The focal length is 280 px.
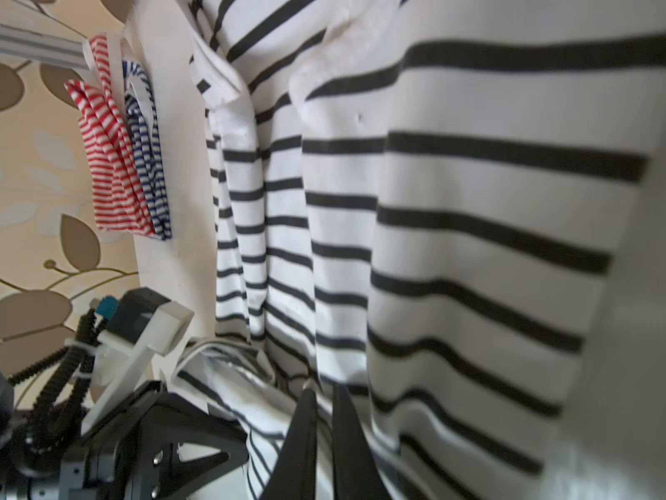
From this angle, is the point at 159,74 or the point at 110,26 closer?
the point at 159,74

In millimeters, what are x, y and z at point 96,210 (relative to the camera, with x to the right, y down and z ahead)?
(-333, -52, 378)

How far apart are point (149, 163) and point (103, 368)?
0.701ft

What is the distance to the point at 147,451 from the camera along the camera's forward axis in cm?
19.2

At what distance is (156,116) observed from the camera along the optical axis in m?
0.309

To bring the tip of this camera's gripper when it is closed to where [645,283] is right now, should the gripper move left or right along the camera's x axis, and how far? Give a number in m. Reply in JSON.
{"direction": "right", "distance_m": 0.070}

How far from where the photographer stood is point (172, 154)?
289 millimetres

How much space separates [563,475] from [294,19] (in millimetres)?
156

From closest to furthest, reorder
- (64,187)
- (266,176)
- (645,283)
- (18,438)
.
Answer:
1. (645,283)
2. (266,176)
3. (18,438)
4. (64,187)

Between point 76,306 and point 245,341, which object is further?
point 76,306

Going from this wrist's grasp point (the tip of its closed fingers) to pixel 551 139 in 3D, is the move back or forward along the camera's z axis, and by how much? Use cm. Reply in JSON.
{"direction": "back", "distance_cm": 3.8}

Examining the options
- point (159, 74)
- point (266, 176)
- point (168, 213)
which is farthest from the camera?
point (168, 213)

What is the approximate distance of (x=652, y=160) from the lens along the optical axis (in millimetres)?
52

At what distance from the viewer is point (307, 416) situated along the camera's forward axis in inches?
3.09

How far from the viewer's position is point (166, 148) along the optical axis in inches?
11.75

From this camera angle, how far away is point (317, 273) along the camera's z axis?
11.1cm

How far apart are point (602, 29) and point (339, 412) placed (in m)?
0.096

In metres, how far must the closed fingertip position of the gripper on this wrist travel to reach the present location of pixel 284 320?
0.062

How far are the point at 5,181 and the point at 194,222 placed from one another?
0.492 meters

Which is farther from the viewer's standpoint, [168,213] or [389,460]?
[168,213]

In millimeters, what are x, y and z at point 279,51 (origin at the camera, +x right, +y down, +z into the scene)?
(-21, -73, 107)

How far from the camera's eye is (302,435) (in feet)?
0.234

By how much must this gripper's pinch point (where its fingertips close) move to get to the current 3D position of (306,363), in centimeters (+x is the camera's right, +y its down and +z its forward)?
(-0.9, 0.7, 5.0)

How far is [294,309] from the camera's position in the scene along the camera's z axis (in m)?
0.141

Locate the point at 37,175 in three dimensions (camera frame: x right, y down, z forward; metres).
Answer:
(-0.547, -0.129, 0.492)

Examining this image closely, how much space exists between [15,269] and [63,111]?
28.9cm

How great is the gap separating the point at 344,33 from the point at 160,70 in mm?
289
